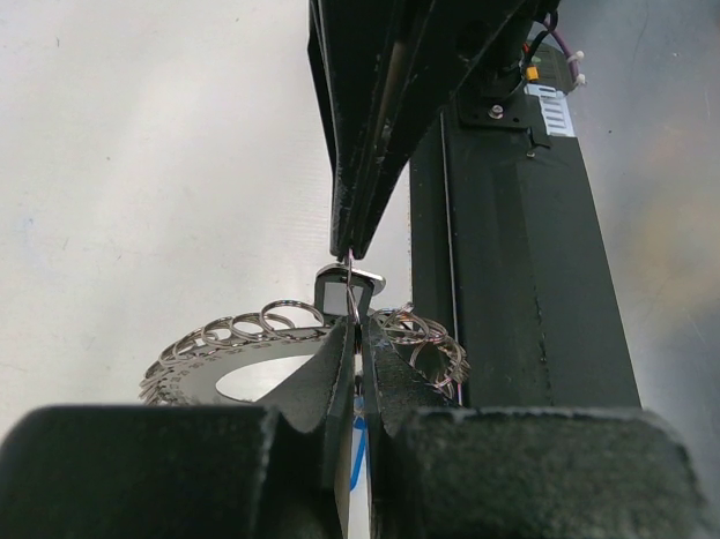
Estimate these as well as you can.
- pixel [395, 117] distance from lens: 12.2 centimeters.
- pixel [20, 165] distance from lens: 37.4 centimeters.
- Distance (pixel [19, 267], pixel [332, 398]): 35.2 centimeters.
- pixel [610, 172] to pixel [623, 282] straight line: 11.7 centimeters.
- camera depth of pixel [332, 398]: 8.3 centimeters.
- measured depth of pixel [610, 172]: 42.5 centimeters.
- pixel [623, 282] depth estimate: 37.1 centimeters.
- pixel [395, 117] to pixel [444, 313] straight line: 24.9 centimeters.
